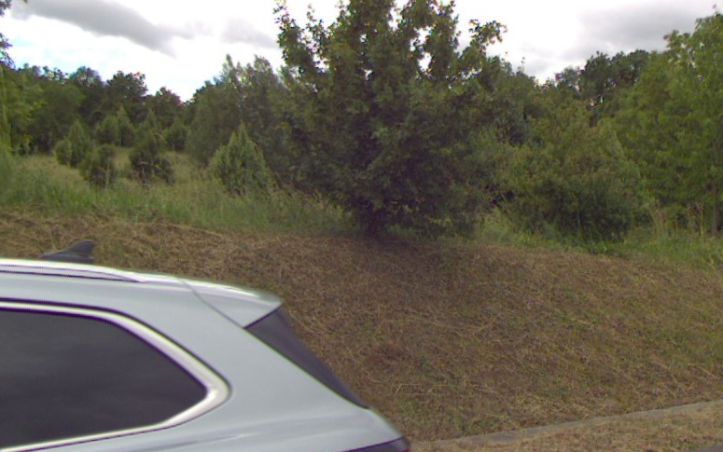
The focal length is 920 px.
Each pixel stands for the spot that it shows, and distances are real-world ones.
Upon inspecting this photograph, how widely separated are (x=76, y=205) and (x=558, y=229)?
6507mm

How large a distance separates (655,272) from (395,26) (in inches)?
182

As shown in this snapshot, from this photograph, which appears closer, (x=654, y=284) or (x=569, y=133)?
(x=654, y=284)

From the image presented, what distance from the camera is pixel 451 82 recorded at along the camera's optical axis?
8437 mm

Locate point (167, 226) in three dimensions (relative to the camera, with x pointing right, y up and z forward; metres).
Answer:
(-1.78, 0.00, 8.54)

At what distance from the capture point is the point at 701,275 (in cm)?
1183

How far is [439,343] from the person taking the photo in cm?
265

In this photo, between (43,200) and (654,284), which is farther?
(654,284)

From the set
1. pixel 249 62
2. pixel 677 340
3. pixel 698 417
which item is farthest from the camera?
pixel 249 62

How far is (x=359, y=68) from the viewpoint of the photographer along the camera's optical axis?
959 cm

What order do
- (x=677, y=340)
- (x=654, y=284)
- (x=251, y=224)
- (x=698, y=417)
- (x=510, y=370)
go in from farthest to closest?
(x=654, y=284)
(x=677, y=340)
(x=251, y=224)
(x=698, y=417)
(x=510, y=370)

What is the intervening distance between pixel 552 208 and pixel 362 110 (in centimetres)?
414

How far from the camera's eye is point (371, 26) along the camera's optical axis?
31.6 ft

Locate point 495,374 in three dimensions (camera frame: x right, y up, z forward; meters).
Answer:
(0.40, -0.42, 2.69)

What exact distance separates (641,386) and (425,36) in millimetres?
3977

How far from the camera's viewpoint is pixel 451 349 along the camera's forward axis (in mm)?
2630

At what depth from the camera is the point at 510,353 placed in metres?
2.77

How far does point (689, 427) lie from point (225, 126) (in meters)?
67.8

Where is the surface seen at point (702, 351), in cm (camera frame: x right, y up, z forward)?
(370, -131, 979)

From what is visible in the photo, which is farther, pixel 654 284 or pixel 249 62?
pixel 249 62

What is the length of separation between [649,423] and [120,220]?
4.84m

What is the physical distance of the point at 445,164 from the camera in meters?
9.39

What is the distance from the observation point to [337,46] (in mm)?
8656
